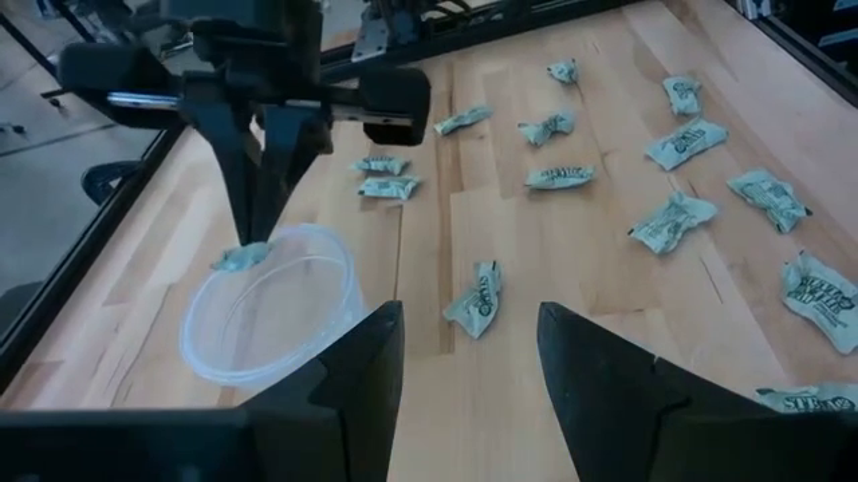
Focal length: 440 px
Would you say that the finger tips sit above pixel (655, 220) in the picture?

no

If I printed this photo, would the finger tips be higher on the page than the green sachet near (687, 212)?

no

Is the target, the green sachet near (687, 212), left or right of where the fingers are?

right

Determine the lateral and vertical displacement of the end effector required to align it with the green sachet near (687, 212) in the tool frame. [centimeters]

right: 16.5 cm / down: 2.5 cm

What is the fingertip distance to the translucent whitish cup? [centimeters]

22.8 cm

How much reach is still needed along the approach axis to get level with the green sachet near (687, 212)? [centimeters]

19.3 cm

